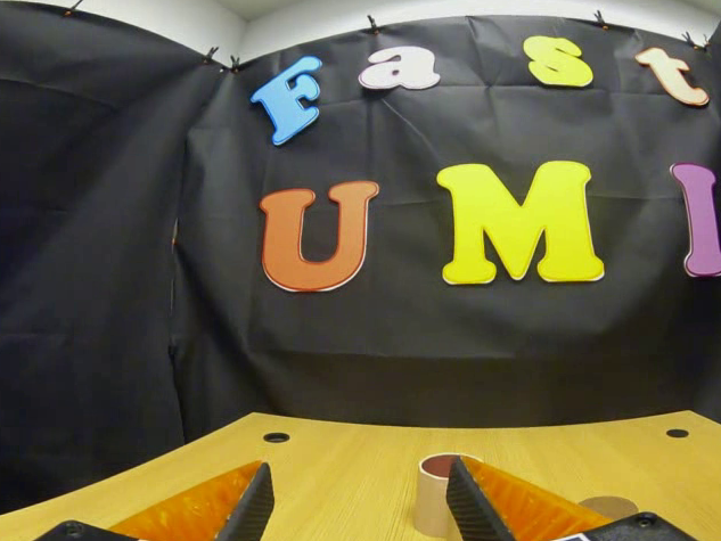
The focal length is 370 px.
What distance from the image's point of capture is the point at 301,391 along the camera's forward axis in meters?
0.757

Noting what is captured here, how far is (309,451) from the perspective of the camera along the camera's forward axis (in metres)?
0.541

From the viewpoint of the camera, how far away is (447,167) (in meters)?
0.777

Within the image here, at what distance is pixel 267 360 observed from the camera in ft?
2.584

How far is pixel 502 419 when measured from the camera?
64.7 centimetres

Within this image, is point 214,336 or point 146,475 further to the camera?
point 214,336

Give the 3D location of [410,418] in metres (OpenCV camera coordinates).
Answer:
(0.105, 0.346, 0.692)

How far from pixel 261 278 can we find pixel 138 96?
0.699 metres

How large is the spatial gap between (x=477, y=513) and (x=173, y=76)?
126.8 cm

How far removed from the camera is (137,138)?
77.3 cm

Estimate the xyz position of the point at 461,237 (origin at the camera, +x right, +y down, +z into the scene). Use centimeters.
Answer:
(20.9, -8.1, 73.5)

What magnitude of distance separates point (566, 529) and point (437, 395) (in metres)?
0.658

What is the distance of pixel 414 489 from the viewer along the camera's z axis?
0.407m

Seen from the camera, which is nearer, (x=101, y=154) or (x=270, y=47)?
(x=101, y=154)

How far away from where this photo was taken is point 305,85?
0.946m

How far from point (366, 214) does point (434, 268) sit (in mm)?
207

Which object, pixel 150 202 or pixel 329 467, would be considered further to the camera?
pixel 150 202

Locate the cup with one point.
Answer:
(434, 497)
